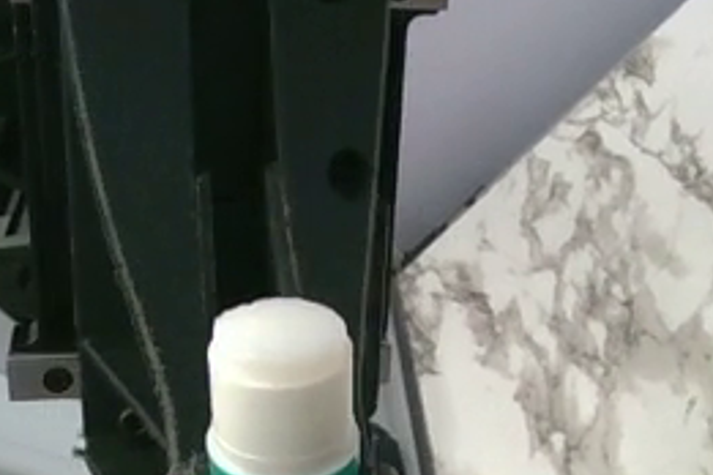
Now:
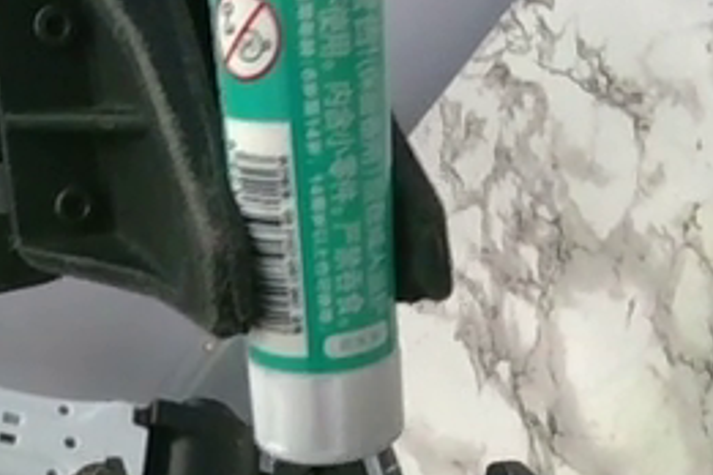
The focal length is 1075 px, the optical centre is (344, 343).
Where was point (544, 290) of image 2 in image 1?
[608, 370]
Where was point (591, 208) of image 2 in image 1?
[664, 298]
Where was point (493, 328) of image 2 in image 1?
[552, 398]
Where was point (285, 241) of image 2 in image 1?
moved
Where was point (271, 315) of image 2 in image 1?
moved
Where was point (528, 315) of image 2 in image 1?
[589, 391]
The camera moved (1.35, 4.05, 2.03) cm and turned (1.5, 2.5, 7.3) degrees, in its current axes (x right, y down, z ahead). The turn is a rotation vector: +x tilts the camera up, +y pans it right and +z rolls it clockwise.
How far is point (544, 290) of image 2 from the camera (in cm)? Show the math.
Same point in image 1: (608, 370)
Lens distortion: small
Corrected for the turn = (608, 370) rotated by (-1.5, -2.5, -7.3) degrees = (562, 367)
Parallax in y = 367 - 290 = 77 px
Pixels from centre = 367 - 343 = 24 px
Depth = (focal length * move down - pixels from centre * move ahead) / parallax = (1075 * 4.05 - 24 * 2.03) / 77 = (4353.75 - 48.72) / 77 = 4305.03 / 77 = 55.9 cm
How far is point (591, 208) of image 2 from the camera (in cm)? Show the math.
Same point in image 1: (664, 298)
Lens distortion: small
Corrected for the turn = (664, 298) rotated by (-1.5, -2.5, -7.3) degrees = (607, 290)
Parallax in y = 290 - 208 = 82 px
Pixels from centre = 290 - 343 = -53 px
Depth = (focal length * move down - pixels from centre * move ahead) / parallax = (1075 * 4.05 - (-53) * 2.03) / 82 = (4353.75 - (-107.59)) / 82 = 4461.34 / 82 = 54.4 cm
